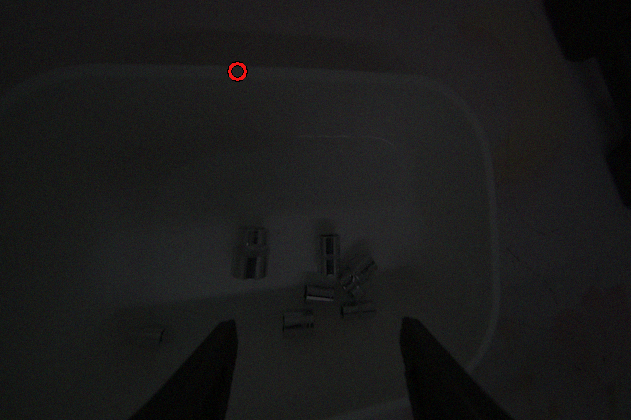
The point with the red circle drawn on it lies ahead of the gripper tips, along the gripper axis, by 2.5 in.
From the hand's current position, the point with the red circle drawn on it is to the left.
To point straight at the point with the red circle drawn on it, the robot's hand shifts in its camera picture up.
